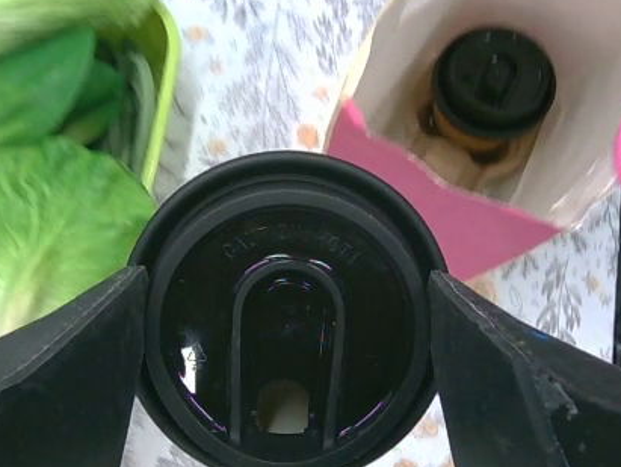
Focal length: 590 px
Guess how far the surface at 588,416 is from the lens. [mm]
Approx. 70 mm
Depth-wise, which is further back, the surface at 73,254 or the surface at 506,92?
The surface at 506,92
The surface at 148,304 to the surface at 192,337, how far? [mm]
Approx. 14 mm
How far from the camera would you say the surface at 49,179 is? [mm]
Approx. 359 mm
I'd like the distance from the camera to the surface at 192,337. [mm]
Approx. 149 mm
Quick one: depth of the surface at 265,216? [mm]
Approx. 146 mm
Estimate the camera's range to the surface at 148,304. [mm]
Approx. 146 mm
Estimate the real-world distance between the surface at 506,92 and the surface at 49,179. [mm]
Approx. 313 mm
